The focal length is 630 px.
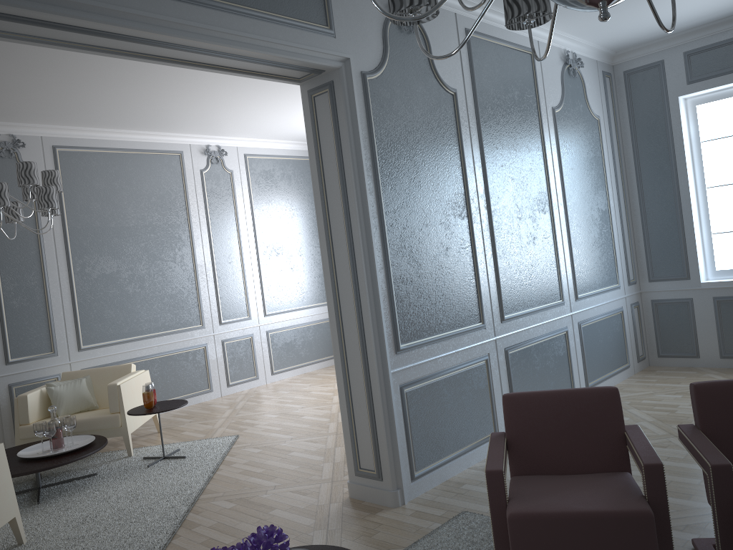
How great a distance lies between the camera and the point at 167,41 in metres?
2.51

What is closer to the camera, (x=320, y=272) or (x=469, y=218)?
(x=469, y=218)

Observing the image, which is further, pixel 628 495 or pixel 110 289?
pixel 110 289

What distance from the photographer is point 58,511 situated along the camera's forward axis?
3.67 m

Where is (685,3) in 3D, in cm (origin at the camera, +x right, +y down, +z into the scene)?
(224, -183, 446)

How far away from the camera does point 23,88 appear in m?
4.52

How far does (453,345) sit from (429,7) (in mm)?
2324

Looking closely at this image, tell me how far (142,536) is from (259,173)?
475 cm

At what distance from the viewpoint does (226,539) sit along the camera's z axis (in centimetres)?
301

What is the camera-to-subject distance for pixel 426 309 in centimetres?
343

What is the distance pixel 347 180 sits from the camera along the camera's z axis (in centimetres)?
316

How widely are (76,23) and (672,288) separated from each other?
492cm

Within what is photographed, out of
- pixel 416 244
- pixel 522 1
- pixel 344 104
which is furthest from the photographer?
pixel 416 244

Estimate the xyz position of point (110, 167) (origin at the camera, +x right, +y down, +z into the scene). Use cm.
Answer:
(-242, -91, 599)

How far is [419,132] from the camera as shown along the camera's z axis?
3.51 m

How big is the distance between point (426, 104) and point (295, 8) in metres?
0.97

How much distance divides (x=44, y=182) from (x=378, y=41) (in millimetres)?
2357

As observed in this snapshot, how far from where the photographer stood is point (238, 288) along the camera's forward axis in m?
6.90

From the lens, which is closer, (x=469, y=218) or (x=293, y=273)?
(x=469, y=218)

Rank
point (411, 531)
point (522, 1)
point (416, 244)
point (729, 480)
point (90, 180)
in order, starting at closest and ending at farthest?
1. point (522, 1)
2. point (729, 480)
3. point (411, 531)
4. point (416, 244)
5. point (90, 180)

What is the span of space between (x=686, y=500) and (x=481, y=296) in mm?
1485

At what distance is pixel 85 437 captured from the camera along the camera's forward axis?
172 inches

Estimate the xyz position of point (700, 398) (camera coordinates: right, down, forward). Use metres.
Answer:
(1.23, 0.50, 2.34)
